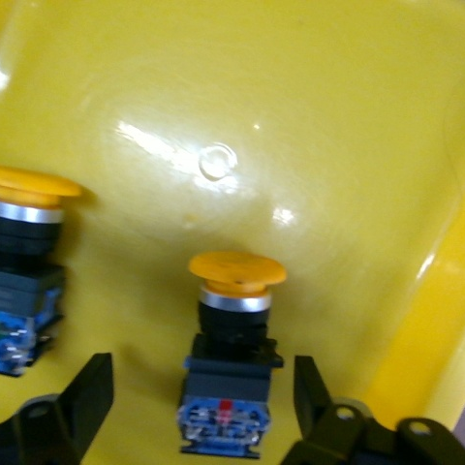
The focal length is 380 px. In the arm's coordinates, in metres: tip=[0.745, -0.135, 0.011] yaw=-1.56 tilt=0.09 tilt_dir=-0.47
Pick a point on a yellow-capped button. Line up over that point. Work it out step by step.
Yellow-capped button: at (227, 363)
Where the gripper would land: (206, 370)
Gap right in the picture ≈ 0.008 m
Gap up in the picture ≈ 0.011 m
Picture right, in the arm's axes = (cos(yaw), sin(yaw)) = (cos(-1.56), sin(-1.56)) = (0.011, -1.000)
Picture up, in the arm's axes = (-sin(yaw), cos(yaw)) = (1.000, 0.011)
Move = gap right × picture right + gap up × picture up = 0.008 × (0.011, -1.000) + 0.011 × (1.000, 0.011) = (0.011, -0.008) m
Goal = tip + move = (0.745, -0.135) + (0.011, -0.008) = (0.756, -0.143) m
Length of the move = √(0.011² + (-0.008)²) = 0.014 m
Lined up to begin with (within 0.02 m)? 0.014 < 0.02, so yes
